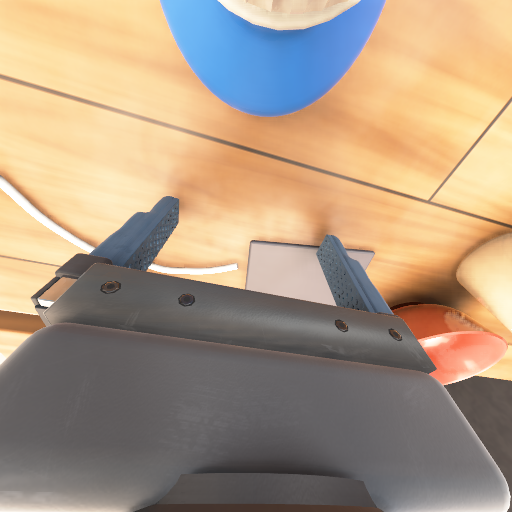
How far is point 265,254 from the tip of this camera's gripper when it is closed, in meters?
0.030

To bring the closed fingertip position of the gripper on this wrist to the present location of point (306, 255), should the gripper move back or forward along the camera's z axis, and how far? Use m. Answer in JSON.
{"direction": "forward", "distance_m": 0.021}

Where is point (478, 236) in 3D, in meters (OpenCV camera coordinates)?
(0.187, -0.016, 0.167)

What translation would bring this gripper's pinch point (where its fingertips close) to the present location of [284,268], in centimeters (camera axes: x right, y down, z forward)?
(2.8, 3.2, 3.0)

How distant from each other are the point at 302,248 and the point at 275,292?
0.189ft

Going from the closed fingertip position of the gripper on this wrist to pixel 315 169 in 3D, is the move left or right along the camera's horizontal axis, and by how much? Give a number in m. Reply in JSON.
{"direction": "right", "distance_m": 0.042}

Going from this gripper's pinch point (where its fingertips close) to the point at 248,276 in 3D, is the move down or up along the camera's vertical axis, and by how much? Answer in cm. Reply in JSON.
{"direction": "down", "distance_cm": 4.0}

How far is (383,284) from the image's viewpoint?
0.660 feet

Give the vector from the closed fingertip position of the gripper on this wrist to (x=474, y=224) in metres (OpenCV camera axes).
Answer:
(0.178, -0.005, 0.009)

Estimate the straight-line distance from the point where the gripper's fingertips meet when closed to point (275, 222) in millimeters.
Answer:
20

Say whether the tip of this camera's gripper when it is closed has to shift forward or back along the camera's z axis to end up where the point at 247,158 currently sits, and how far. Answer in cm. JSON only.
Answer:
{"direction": "back", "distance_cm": 2.0}

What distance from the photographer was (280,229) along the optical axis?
0.163 m

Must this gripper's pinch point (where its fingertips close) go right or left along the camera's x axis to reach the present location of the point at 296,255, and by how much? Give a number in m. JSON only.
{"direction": "right", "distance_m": 0.037}

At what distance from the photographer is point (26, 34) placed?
0.319ft

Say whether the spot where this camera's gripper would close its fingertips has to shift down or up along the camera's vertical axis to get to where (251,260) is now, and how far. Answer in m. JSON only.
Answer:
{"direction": "down", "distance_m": 0.025}

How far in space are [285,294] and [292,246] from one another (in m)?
0.059

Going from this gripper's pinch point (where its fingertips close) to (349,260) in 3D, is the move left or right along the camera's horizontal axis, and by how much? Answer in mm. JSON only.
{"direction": "right", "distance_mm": 62}

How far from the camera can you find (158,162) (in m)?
0.132

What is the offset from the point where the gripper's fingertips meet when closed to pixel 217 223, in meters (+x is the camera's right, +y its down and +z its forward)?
(-0.029, -0.005, 0.008)

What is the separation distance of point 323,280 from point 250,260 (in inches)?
2.91
